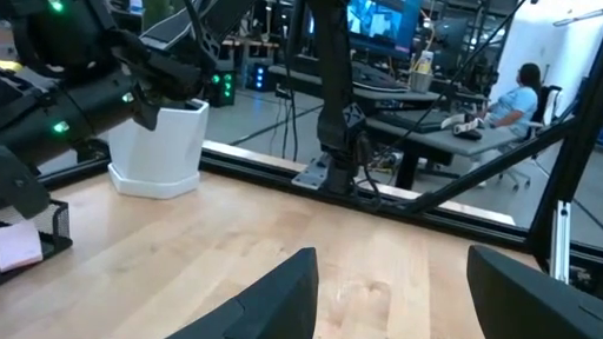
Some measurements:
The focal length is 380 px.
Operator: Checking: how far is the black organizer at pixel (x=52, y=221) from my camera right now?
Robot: approx. 15.7 in
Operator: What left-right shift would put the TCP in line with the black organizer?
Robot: left 13.0 in
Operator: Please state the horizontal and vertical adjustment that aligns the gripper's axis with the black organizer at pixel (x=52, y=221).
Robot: left 13.0 in, down 4.3 in
